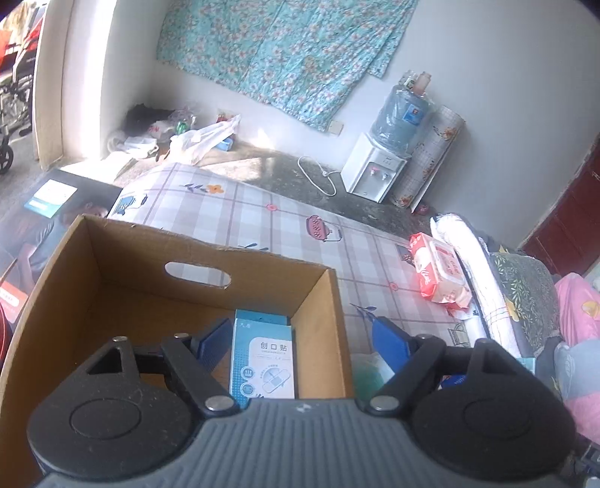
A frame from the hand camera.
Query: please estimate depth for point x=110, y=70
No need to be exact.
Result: 82 centimetres.
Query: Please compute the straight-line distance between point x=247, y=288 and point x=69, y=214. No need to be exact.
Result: 38 centimetres.
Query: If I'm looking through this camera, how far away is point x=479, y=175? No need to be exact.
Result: 176 centimetres.
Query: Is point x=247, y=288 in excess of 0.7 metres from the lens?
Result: No.
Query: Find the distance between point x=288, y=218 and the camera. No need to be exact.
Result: 53 centimetres.
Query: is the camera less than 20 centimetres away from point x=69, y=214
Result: No.
